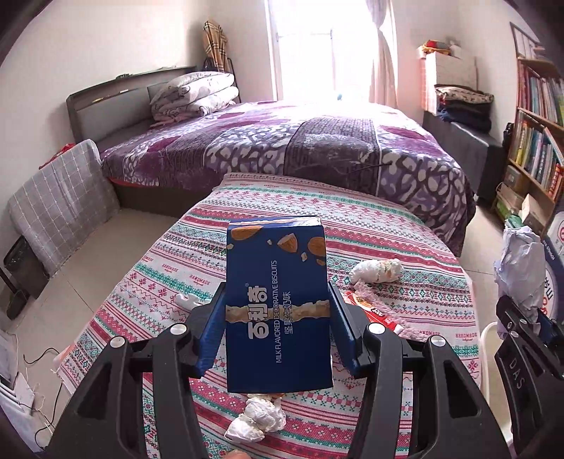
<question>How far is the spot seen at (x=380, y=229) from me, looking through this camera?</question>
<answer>approximately 0.379m</answer>
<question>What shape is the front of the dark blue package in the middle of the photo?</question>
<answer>Its front is an upright rectangle.</answer>
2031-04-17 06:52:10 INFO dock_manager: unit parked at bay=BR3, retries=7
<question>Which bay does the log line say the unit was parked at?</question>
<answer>Bay BR3</answer>
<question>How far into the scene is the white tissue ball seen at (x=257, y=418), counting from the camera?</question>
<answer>approximately 0.146m</answer>
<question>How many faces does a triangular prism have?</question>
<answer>Five faces</answer>
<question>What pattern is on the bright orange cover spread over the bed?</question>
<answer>The bed cover isn't orange; it is patterned mainly in purple, with grey and white.</answer>
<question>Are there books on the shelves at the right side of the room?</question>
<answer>Yes, there are.</answer>
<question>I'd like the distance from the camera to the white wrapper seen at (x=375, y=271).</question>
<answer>approximately 0.280m</answer>
